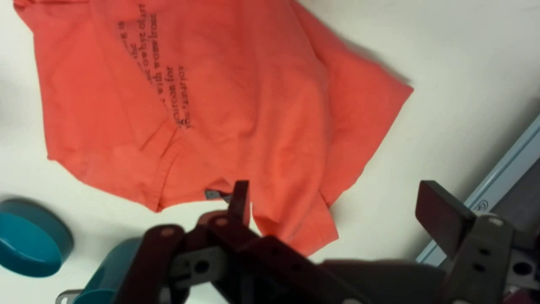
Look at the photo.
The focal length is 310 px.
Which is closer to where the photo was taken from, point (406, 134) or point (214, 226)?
point (214, 226)
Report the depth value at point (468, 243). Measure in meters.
0.095 m
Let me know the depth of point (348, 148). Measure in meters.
0.276 m
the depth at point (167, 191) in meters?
0.361 m
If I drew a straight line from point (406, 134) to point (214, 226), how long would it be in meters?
0.254 m
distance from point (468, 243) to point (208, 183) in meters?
0.290 m
